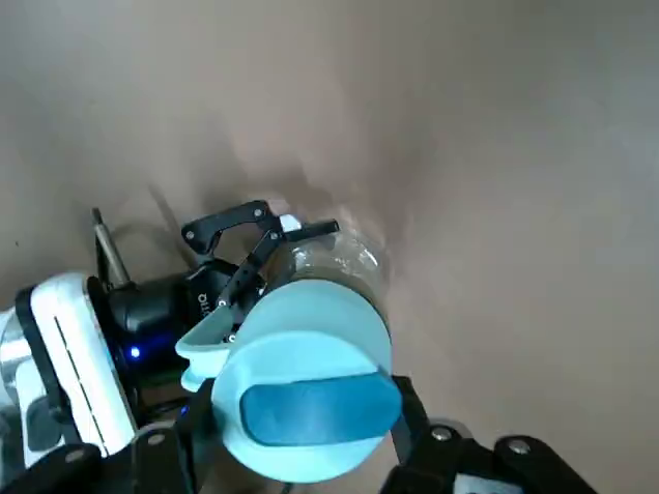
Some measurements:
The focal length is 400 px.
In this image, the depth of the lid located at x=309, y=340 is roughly 122 millimeters.
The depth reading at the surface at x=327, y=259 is 246 millimeters.
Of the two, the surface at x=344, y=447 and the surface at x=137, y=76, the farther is the surface at x=137, y=76.
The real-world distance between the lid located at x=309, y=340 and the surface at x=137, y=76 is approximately 283 millimeters.
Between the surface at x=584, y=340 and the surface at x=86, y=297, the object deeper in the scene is the surface at x=584, y=340.
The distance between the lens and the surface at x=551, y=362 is 322 millimeters.
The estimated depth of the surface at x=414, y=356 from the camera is 330 millimeters.
